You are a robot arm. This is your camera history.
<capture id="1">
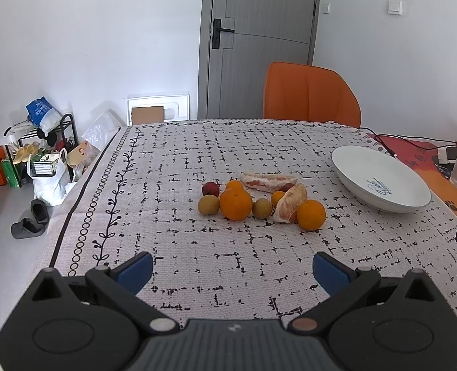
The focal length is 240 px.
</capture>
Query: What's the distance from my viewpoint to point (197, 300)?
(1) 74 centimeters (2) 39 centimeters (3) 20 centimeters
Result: (3) 20 centimeters
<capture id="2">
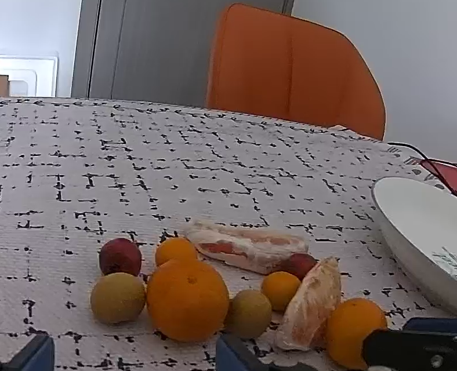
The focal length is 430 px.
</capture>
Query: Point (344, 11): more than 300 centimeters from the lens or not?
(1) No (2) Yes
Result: (1) No
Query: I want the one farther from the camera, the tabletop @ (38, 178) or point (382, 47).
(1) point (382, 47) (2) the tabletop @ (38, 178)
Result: (1) point (382, 47)
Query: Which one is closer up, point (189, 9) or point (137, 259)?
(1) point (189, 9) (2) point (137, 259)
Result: (2) point (137, 259)
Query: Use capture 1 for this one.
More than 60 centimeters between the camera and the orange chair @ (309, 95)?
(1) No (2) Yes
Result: (2) Yes
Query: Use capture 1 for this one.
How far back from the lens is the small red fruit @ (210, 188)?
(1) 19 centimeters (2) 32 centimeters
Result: (2) 32 centimeters
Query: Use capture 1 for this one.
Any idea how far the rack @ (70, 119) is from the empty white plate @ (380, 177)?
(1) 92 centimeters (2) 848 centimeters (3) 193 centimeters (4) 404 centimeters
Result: (3) 193 centimeters
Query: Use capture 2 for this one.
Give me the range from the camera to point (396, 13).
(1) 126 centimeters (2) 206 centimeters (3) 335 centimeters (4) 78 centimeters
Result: (1) 126 centimeters
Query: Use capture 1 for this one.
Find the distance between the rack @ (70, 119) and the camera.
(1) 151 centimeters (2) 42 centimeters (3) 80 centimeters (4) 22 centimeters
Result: (1) 151 centimeters
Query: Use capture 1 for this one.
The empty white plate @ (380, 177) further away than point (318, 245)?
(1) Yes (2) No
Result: (1) Yes
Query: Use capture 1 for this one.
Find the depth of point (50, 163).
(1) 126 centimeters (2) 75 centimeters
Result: (1) 126 centimeters
